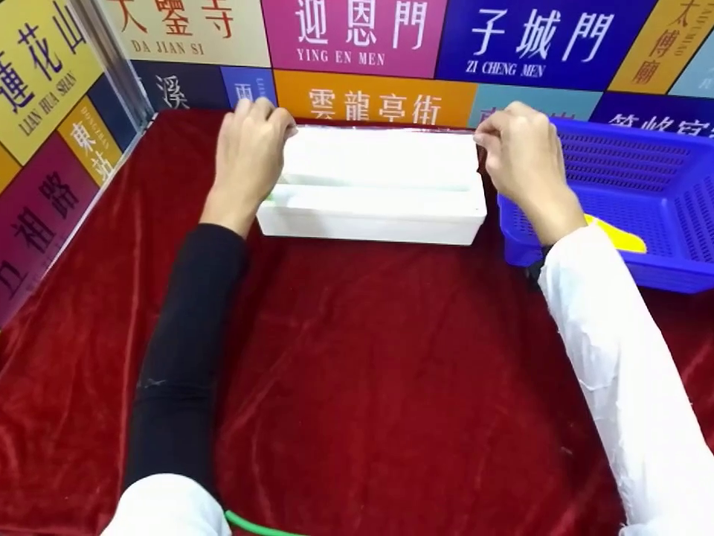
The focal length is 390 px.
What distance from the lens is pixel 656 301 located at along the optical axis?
57.1cm

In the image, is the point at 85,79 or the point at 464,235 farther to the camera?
the point at 85,79

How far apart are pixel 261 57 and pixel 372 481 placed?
716 mm

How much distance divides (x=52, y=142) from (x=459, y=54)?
696 mm

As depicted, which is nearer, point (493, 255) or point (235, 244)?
point (235, 244)

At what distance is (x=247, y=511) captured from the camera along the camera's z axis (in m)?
0.418

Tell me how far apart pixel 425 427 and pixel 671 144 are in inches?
23.16

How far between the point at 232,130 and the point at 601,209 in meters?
0.595

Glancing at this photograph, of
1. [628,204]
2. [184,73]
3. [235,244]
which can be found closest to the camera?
[235,244]

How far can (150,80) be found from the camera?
78.4cm

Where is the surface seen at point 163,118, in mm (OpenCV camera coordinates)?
(-388, -298, 787)

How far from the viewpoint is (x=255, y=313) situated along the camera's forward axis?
0.551 metres

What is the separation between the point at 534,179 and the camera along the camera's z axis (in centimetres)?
41.7

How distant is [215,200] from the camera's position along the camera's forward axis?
42.9cm

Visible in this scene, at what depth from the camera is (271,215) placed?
57.7 cm

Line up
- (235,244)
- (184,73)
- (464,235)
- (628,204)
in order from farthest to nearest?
(184,73), (628,204), (464,235), (235,244)

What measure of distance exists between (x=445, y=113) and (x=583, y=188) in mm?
289

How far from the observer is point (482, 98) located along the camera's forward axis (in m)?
0.748

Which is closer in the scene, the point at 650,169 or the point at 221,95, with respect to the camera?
the point at 650,169

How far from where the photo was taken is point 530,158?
41.7cm

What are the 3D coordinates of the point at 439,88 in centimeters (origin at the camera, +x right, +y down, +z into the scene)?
(15.4, -33.6, 74.4)

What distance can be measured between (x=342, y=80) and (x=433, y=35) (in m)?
0.181

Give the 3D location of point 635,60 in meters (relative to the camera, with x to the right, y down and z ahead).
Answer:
(0.466, -0.346, 0.665)
